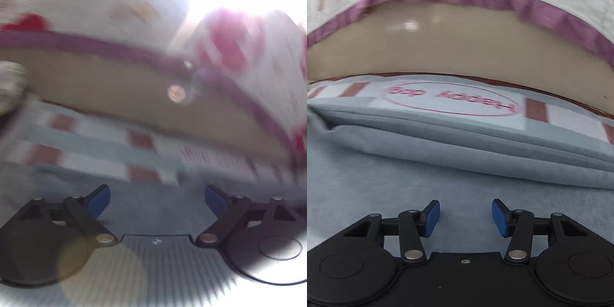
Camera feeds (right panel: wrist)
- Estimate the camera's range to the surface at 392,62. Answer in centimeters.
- Maybe 32.4 centimeters.
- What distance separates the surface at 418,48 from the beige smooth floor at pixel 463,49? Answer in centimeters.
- They're about 8.8 centimeters apart.
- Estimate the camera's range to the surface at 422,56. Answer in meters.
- Looks like 0.309 meters.
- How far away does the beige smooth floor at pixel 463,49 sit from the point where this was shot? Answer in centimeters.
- About 28.6 centimeters.
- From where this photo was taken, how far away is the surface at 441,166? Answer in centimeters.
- Estimated at 17.4 centimeters.
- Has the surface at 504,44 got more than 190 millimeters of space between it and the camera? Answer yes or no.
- Yes.
